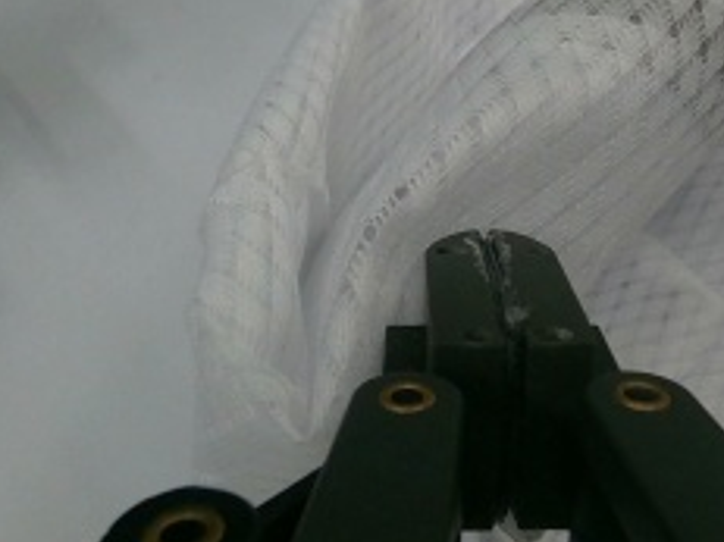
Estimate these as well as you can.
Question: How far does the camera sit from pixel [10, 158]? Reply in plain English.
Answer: Roughly 27.2 cm.

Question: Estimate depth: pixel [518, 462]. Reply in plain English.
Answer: I'd say 7.6 cm.

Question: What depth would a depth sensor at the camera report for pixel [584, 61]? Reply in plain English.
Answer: It's roughly 12.2 cm from the lens.

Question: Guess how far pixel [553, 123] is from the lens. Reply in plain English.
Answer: Close to 12.2 cm.

